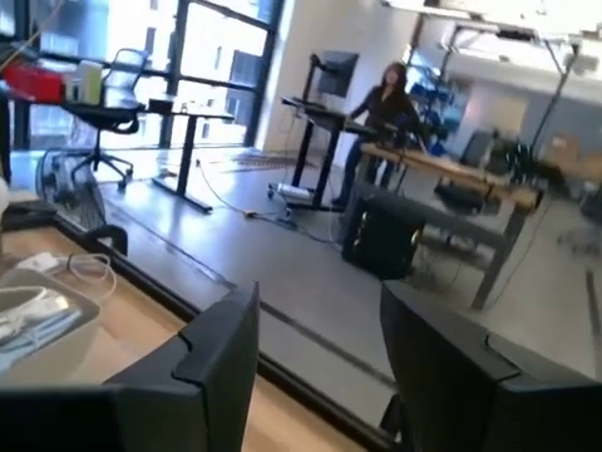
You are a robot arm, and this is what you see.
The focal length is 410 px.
Prompt: What is the depth value of pixel (487, 119), in feet? Leave out the unit.
Response: 10

Prompt: the depth at pixel (75, 156), in feet? Leave out the unit.
Response: 11

Prompt: Is pixel (479, 368) more remote from the camera than pixel (578, 33)?
Response: No.

Prompt: Distance of pixel (422, 210) from the lens, in feet? Leave out the unit.
Response: 10

Prompt: Estimate the true distance between pixel (479, 368) and pixel (75, 156). (in feet) Leave out the unit.
Response: 13

Prompt: Distance of pixel (559, 37) from the lens, in feet? Leave out the unit.
Response: 12

